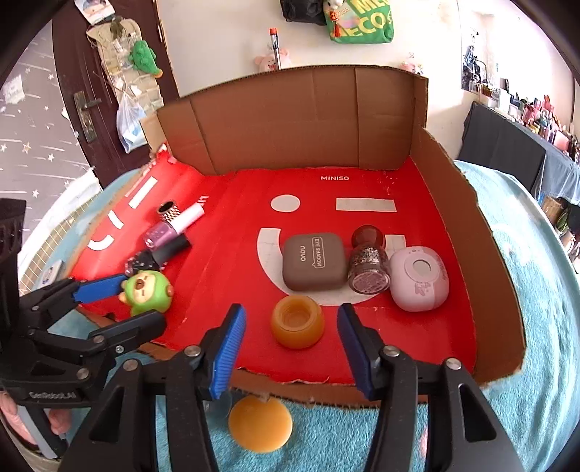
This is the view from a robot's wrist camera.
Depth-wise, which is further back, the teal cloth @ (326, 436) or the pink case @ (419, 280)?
pink case
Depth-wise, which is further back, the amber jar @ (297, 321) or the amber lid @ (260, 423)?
amber jar
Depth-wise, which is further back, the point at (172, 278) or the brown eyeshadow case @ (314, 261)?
point at (172, 278)
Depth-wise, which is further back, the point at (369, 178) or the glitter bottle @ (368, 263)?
point at (369, 178)
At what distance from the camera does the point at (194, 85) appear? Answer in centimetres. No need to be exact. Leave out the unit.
101
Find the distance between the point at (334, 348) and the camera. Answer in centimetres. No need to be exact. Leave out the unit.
14
